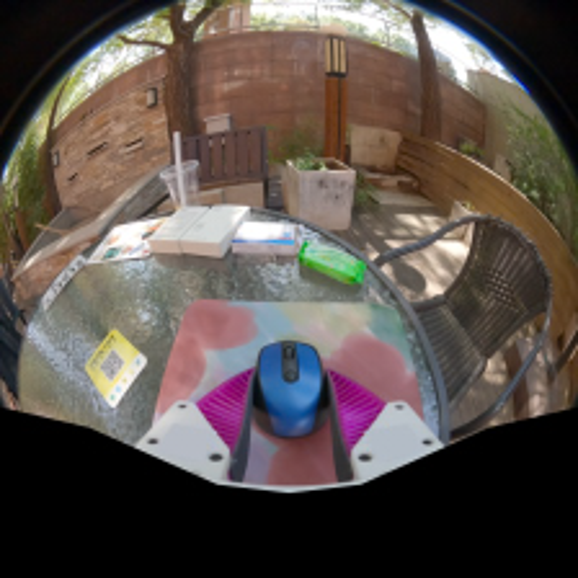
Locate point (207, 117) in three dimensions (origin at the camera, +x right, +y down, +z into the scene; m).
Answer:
(-1.085, -2.272, 2.189)

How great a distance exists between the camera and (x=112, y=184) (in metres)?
2.270

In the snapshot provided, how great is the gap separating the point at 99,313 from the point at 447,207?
9.939ft

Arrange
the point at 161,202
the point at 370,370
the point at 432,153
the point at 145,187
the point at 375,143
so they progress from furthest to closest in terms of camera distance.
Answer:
the point at 375,143 > the point at 432,153 > the point at 145,187 > the point at 161,202 > the point at 370,370

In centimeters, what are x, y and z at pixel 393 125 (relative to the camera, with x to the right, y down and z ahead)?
(158.8, -248.8, 246.4)

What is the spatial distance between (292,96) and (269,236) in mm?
3106

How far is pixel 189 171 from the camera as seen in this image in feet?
1.235

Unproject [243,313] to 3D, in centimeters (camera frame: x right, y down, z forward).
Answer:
(-5.2, 2.9, 25.4)

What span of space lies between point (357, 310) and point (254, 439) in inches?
6.99

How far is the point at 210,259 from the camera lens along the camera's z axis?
12.81 inches

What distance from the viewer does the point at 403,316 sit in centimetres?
24.7

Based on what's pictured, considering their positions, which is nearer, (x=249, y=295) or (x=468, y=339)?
(x=249, y=295)

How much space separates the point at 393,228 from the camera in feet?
5.976

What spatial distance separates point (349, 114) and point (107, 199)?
3.823 metres

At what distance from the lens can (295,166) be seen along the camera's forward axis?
1533 mm

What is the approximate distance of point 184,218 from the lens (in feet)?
1.221

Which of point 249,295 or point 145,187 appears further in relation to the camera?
point 145,187

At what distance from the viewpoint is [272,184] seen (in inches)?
32.91

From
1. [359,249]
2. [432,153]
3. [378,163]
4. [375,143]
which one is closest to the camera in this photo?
[359,249]

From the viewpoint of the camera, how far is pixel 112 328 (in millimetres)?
231

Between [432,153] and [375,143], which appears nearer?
[432,153]

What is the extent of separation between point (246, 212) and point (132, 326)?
26.7 cm

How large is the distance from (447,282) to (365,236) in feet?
2.461
